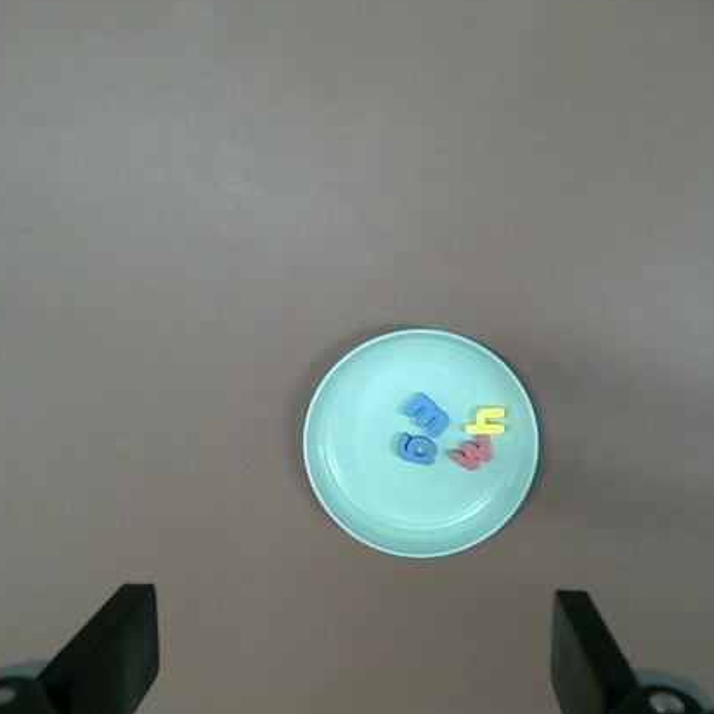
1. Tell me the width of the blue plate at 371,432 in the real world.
0.198 m.
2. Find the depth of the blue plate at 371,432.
0.593 m.
